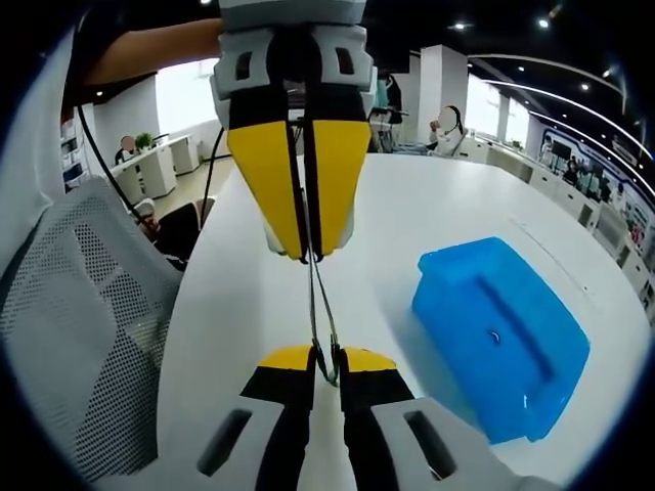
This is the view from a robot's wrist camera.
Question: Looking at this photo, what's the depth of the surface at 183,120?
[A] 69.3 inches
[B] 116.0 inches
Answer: B

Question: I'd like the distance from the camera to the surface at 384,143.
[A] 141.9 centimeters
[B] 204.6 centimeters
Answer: B

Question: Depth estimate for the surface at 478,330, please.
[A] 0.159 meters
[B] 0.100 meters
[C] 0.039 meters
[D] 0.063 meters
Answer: B

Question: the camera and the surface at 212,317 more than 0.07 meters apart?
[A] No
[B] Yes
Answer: B

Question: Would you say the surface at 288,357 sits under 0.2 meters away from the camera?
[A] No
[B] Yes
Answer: B

